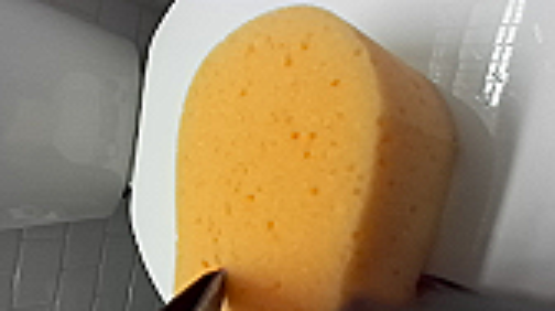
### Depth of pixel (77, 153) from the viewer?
44.8 centimetres.

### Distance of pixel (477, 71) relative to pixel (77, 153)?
50.8 centimetres.

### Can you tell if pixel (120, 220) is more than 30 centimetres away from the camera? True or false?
True.

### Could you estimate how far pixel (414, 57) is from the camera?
12.9 centimetres.

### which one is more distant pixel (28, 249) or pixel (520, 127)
Pixel (28, 249).

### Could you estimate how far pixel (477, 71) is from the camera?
11.1 centimetres.

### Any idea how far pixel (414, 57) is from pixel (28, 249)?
78.1 centimetres.

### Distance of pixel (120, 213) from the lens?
71.3 centimetres.

